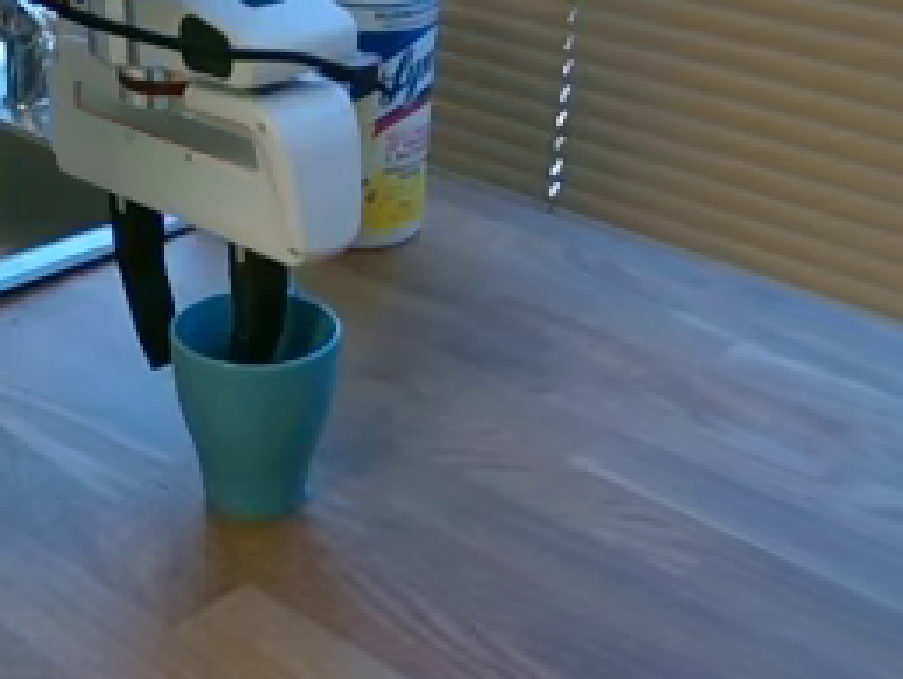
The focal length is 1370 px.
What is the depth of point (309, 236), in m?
0.58
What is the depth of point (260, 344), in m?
0.65
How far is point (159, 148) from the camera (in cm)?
64.3
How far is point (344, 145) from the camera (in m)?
0.58
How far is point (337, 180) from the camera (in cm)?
58.2
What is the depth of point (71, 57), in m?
0.67
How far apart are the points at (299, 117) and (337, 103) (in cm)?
2.2
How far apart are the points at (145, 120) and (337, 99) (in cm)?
11.2
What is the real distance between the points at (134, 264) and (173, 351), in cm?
5.7
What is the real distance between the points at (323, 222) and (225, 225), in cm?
5.8
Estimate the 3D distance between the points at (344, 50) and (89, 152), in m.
0.17
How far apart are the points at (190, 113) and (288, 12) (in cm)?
7.1
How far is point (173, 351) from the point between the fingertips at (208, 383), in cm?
3.8
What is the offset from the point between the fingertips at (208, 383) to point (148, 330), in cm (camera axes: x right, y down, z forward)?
-3.2, -2.8, 1.0
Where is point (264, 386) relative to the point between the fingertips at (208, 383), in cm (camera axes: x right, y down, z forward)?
2.9, 0.4, -4.1
